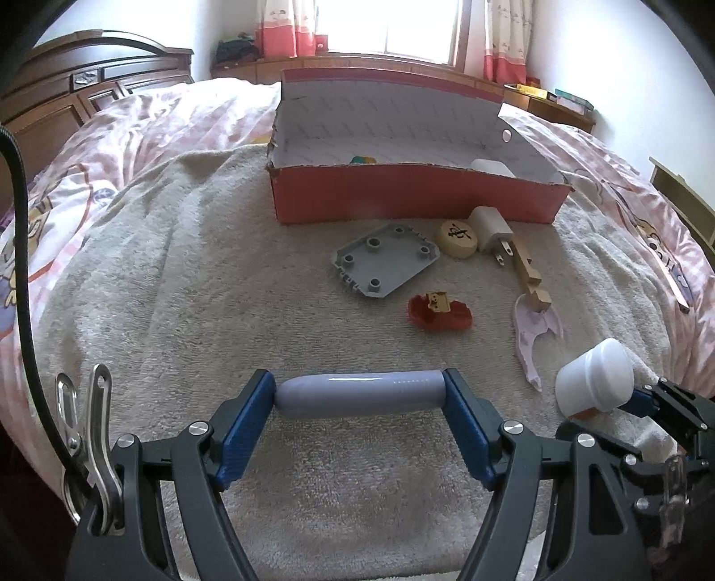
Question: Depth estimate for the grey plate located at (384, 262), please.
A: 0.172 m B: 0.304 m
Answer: A

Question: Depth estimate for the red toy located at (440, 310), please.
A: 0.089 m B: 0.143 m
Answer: B

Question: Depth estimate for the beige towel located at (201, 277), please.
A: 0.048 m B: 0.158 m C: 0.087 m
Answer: B

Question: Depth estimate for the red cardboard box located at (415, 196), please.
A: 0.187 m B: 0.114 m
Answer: A

